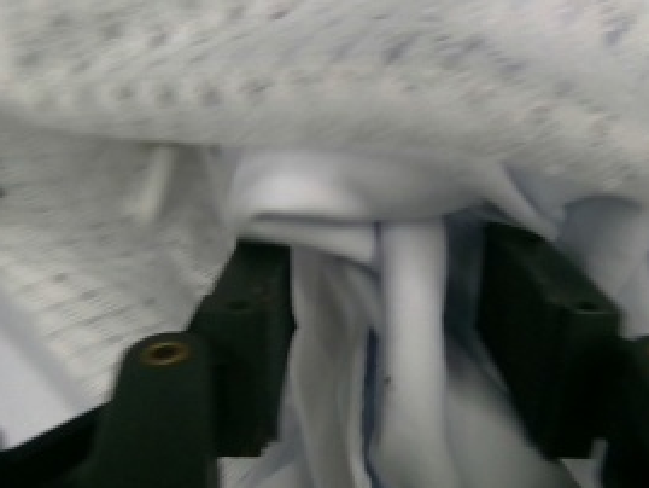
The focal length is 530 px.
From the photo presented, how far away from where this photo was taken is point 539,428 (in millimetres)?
80

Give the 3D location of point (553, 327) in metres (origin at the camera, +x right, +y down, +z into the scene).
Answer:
(0.034, 0.012, 0.075)

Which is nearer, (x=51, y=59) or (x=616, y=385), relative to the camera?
(x=616, y=385)

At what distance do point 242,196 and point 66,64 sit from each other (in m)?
0.041

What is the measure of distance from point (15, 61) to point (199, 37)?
0.132 ft

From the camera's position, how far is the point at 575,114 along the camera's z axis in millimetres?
80

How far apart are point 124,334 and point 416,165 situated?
0.227ft

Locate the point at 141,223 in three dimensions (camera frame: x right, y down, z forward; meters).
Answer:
(-0.036, -0.004, 0.105)

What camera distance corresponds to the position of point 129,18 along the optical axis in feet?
0.283

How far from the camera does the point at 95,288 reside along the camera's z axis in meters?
0.107

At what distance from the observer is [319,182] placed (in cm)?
8.9

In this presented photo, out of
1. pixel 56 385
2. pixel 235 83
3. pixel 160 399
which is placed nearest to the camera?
pixel 160 399

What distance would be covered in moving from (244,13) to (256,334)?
5.3 cm

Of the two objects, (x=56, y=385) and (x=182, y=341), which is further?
(x=56, y=385)

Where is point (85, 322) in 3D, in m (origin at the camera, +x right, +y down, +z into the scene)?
(-0.049, 0.016, 0.108)

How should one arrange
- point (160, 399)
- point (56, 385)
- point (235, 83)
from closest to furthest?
1. point (160, 399)
2. point (235, 83)
3. point (56, 385)

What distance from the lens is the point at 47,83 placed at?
103mm

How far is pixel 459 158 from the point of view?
8.5cm

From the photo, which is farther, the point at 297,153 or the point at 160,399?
the point at 297,153

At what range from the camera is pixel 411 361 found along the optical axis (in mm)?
88

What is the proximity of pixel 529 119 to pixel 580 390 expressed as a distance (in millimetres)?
41

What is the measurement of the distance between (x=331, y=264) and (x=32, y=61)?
0.227ft

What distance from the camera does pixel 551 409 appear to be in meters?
0.077
